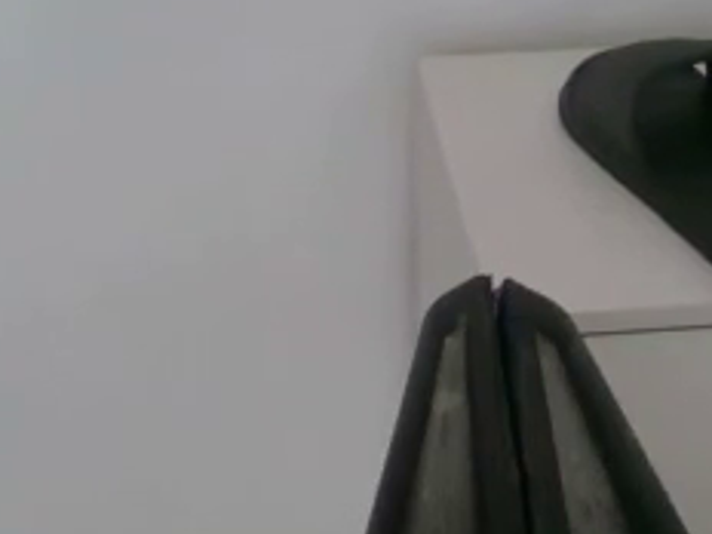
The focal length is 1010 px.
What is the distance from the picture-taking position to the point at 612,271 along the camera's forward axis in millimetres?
317

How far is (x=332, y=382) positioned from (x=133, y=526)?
17.4 centimetres

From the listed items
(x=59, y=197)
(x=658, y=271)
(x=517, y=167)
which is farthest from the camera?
(x=59, y=197)

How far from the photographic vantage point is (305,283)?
581 millimetres

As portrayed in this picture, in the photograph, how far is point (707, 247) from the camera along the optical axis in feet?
1.05

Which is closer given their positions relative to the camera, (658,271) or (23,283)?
(658,271)

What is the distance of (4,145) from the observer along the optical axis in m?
0.53

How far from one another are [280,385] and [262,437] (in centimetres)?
4.3

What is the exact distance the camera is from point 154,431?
62.5 centimetres

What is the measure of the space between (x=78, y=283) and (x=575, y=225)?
1.061 feet

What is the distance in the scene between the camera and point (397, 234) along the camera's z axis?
1.872 feet

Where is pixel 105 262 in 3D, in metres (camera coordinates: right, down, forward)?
(-0.137, -0.001, 0.566)

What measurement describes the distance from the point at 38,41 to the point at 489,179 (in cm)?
25.2

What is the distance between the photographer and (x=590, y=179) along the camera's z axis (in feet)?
1.23

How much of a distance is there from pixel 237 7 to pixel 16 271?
0.19 meters

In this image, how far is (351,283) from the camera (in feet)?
1.91

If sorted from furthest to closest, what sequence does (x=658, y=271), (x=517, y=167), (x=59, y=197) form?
(x=59, y=197)
(x=517, y=167)
(x=658, y=271)

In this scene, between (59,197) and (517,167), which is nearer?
(517,167)

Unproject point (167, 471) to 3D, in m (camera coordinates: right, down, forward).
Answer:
(-0.120, 0.131, 0.641)

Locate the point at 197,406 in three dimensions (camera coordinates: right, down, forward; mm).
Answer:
(-96, 87, 619)

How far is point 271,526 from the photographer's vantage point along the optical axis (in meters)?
0.67

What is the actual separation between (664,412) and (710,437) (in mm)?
23

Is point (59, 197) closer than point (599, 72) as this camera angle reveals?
No
